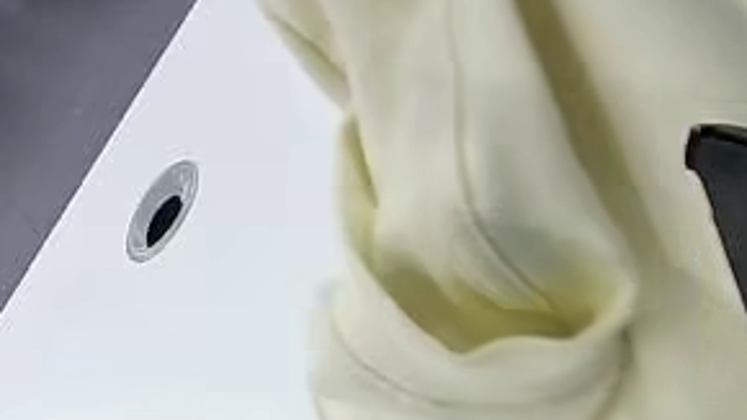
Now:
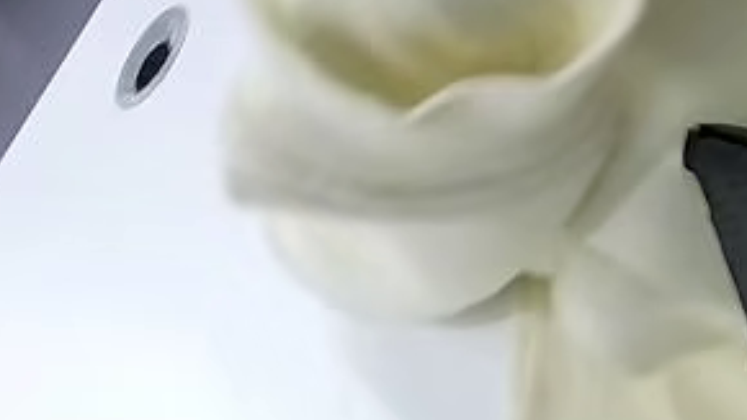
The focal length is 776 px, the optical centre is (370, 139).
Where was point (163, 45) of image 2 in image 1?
[174, 199]
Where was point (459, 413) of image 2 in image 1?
out of view
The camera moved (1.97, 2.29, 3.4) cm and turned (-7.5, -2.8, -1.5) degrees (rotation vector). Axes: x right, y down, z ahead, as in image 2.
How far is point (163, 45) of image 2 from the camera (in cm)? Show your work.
Match in image 1: (174, 199)
Lens distortion: small
Corrected for the turn = (174, 199) rotated by (7.5, 2.8, 1.5) degrees = (214, 93)
Shift in x = 214 - 163 = 51 px
Pixels from centre = 214 - 370 = -156 px
Depth = (focal length × move right - pixels from centre × move ahead) / shift = (776 × 1.97 - (-156) × 3.4) / 51 = (1528.72 - (-530.4)) / 51 = 2059.12 / 51 = 40.4 cm
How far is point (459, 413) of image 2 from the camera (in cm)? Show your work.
Match in image 1: out of view, so can't triangulate
Depth by eye ≈ 17.0 cm
